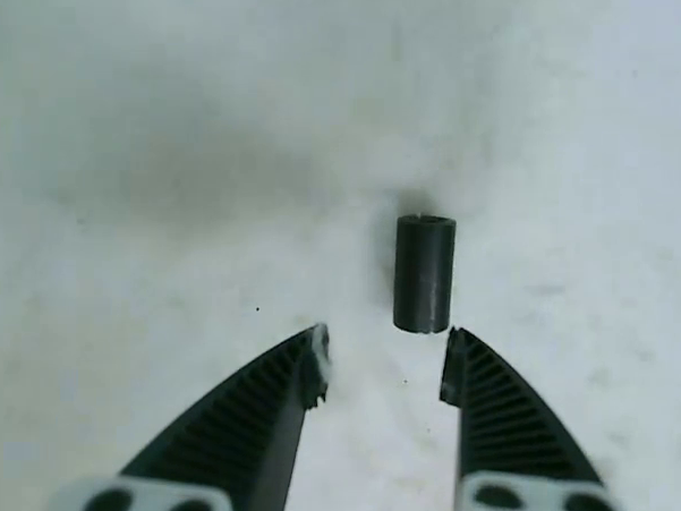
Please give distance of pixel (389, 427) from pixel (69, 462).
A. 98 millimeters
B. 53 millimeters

A

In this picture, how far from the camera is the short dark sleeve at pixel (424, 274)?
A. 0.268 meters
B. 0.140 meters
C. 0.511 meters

B

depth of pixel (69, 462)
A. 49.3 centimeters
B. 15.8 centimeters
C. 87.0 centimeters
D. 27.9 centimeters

B

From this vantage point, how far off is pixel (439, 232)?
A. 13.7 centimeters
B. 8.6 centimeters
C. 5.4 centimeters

A

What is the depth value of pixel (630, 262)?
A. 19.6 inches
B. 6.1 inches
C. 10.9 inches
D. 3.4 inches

B

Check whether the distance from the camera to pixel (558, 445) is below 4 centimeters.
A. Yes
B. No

B

